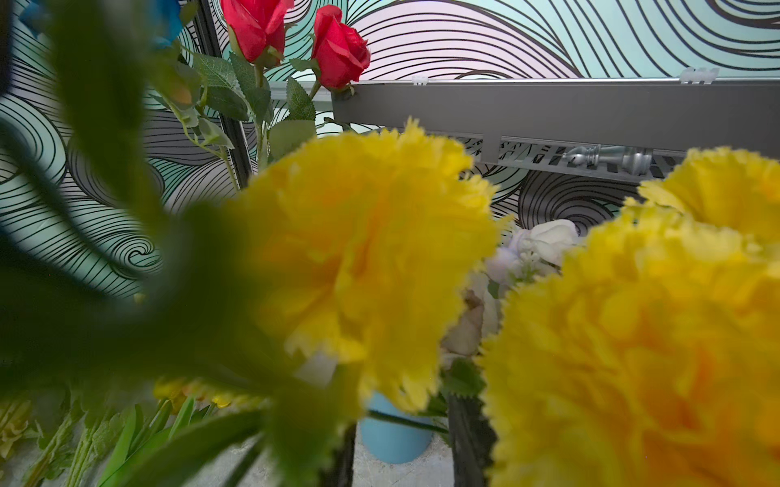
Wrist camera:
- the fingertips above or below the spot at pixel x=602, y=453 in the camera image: Above
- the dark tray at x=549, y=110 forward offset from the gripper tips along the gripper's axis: 17 centimeters
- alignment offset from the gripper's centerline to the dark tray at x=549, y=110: Right by 12 centimeters / up by 8 centimeters
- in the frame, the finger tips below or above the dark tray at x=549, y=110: Below
